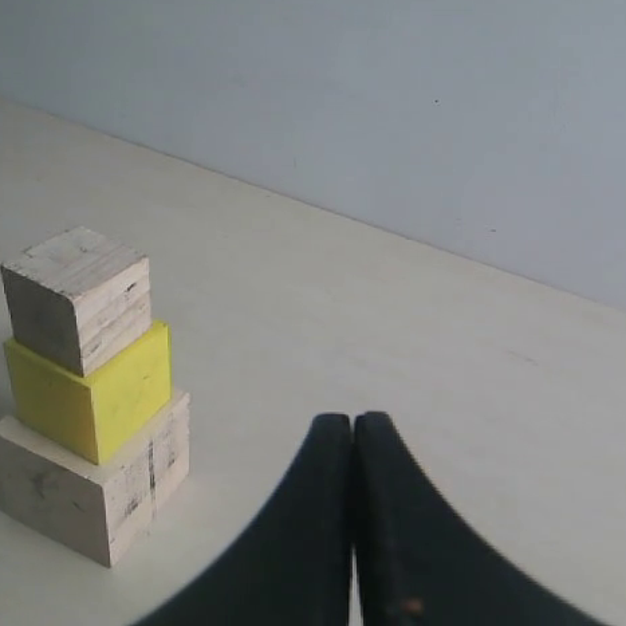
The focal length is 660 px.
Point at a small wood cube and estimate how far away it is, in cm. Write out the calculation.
Location: (75, 290)
Endpoints: (14, 333), (148, 266)
Apparent span = √((148 - 14)² + (333 - 266)²) = 150 px
Physical span ≈ 7.6 cm
Depth = focal length · physical span / apparent span = 660 · 7.6 / 150 = 33.4 cm
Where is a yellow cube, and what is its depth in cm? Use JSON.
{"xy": [91, 412], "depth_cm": 34.2}
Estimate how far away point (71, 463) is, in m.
0.36
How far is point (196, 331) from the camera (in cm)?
58.1
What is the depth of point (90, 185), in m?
0.76
